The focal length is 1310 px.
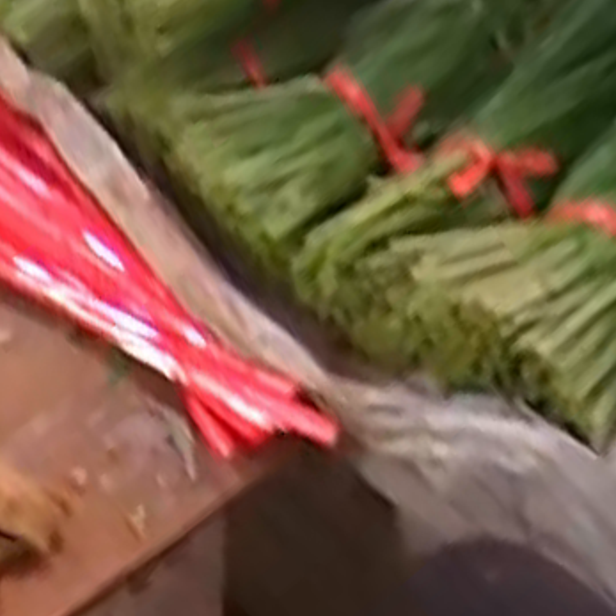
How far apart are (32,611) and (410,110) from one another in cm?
33.7

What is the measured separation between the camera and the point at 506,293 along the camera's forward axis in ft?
2.039

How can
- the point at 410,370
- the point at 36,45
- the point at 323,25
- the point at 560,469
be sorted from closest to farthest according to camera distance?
the point at 560,469
the point at 410,370
the point at 36,45
the point at 323,25

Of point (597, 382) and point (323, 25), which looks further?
point (323, 25)

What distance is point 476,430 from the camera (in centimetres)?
60.2

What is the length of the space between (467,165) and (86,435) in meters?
0.244

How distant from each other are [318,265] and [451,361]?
3.37 inches

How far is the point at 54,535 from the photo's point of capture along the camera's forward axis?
583mm

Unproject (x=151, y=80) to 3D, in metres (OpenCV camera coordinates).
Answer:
(-0.085, -0.123, 0.718)

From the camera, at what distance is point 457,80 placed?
757mm

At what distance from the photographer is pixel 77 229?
2.270ft

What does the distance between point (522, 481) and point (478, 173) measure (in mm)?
180

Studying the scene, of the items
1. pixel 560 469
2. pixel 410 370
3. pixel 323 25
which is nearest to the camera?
pixel 560 469

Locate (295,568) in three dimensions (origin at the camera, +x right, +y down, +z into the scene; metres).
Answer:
(-0.007, 0.154, 0.767)

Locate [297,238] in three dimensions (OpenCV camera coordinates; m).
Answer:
(-0.006, -0.036, 0.685)

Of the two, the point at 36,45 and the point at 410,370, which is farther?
the point at 36,45

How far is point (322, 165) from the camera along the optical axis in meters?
0.702

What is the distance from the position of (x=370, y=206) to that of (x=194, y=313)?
101 mm

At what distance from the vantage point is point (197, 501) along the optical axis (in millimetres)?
609

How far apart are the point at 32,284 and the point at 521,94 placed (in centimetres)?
28.5

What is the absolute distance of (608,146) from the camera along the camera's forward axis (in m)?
0.717

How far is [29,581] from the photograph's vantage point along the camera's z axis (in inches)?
22.55

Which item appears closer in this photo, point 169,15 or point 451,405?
point 451,405
